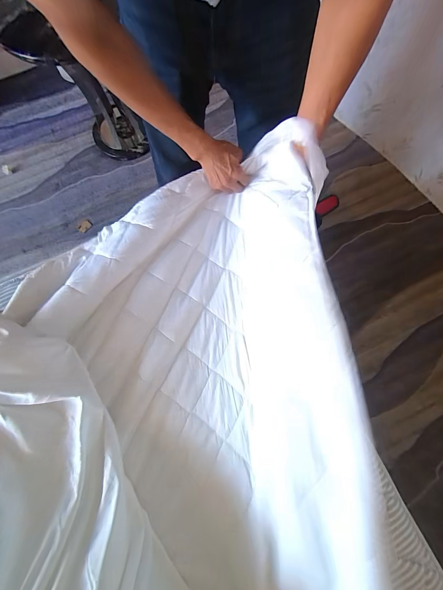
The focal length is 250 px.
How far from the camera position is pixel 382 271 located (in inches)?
47.68

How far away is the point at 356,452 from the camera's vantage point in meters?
0.375

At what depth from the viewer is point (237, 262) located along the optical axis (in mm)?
619

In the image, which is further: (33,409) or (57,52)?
(57,52)

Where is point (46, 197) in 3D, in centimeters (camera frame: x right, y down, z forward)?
(-90.9, -50.7, 130.2)

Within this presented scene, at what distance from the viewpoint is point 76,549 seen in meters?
0.460

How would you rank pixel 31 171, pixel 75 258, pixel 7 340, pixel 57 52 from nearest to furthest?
pixel 7 340 < pixel 75 258 < pixel 57 52 < pixel 31 171

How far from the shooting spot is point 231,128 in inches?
53.84

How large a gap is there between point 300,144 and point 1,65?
1.998m

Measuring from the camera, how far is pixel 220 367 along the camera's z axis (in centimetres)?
60.0

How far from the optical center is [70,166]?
131.2cm

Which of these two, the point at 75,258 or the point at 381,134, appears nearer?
the point at 75,258

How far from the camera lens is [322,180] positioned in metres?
0.457

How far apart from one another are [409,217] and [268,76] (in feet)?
3.448

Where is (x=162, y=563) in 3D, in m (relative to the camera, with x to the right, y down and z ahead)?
(-0.118, 0.537, 0.501)

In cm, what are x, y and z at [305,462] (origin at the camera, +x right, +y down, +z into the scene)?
(14.8, 29.3, 43.9)

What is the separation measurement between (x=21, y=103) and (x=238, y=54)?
152.4 cm

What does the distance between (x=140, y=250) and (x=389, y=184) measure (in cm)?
126.4

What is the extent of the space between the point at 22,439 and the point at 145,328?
0.338 metres

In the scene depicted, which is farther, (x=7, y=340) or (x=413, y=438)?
(x=413, y=438)

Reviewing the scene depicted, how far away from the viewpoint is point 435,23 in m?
0.684

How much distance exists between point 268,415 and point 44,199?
1.486m

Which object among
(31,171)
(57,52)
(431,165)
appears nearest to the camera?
(57,52)
